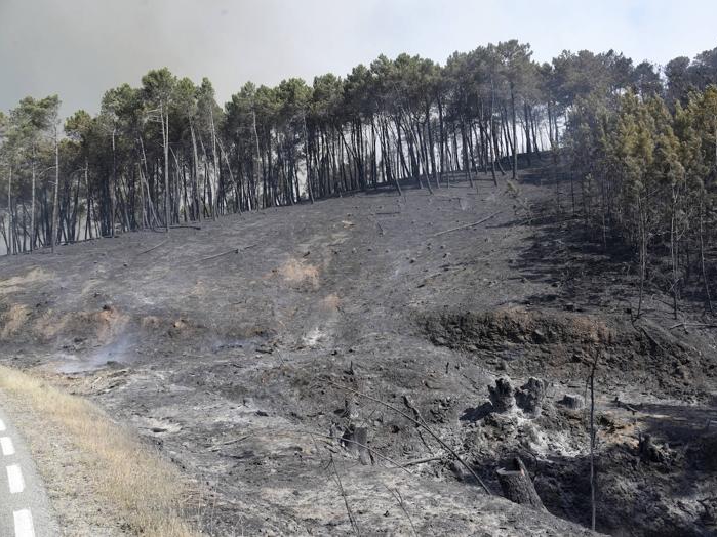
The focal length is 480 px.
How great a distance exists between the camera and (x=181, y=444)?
13.4 m

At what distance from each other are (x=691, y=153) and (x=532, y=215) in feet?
44.0

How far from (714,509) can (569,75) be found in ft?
186

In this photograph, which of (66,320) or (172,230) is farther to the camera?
(172,230)

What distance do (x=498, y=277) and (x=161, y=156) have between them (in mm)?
47444

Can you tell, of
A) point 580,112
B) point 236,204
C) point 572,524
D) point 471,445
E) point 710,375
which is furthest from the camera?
point 236,204

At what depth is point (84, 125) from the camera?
5539cm

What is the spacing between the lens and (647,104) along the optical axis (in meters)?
37.4

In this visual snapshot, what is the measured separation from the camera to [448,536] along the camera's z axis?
8390mm

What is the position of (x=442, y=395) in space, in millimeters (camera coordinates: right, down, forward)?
(3123, 4700, 17733)

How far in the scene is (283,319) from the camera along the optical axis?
28294 millimetres

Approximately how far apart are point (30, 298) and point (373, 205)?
2996cm

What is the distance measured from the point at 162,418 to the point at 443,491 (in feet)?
32.4

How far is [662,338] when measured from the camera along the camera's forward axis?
19.9m

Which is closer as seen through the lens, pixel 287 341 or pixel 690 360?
pixel 690 360

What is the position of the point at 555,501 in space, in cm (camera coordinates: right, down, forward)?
(520, 616, 1257)

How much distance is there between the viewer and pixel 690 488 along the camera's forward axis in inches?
479

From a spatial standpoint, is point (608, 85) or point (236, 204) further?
point (236, 204)

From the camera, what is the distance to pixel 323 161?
205 ft

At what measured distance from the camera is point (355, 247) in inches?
1474

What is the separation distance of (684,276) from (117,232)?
64830mm

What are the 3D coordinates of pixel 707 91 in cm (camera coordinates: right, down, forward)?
(2153, -1093, 2923)

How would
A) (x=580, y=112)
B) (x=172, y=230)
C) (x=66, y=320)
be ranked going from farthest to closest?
(x=172, y=230) > (x=580, y=112) > (x=66, y=320)
